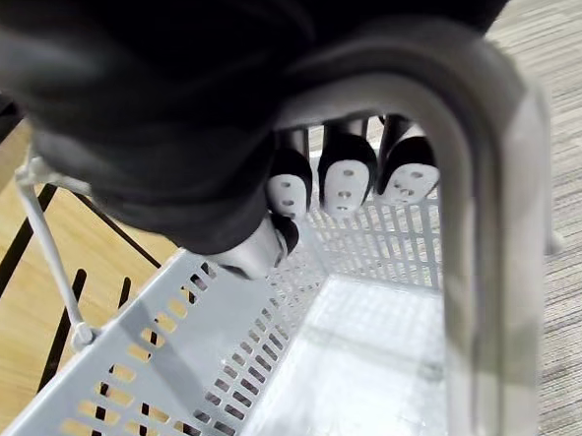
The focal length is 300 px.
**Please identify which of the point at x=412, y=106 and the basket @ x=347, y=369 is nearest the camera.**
point at x=412, y=106

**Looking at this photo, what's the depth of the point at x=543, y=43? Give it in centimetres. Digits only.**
105

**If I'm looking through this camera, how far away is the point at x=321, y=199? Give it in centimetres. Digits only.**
11

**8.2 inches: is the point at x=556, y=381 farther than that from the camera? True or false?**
true

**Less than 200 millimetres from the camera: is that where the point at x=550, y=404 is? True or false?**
false

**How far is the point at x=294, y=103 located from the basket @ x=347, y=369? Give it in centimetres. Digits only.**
33

